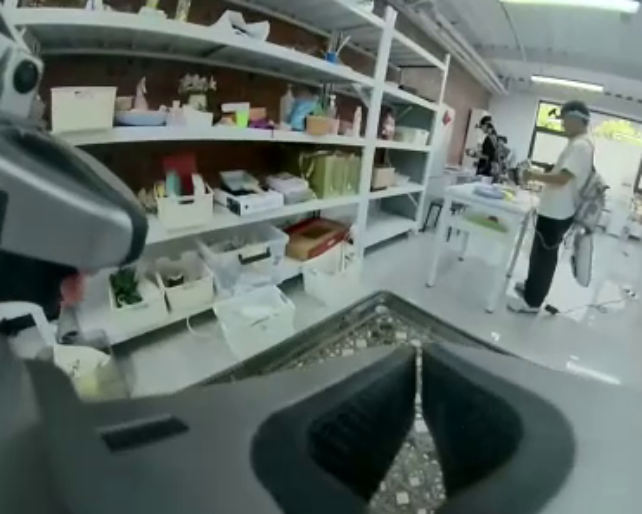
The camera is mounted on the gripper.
the shelves at <222, 135> depth value: 1.17 m
range to the tabletop at <348, 338>: 0.59 m
the shelves at <222, 135> distance from the tabletop at <348, 338>: 1.07 m
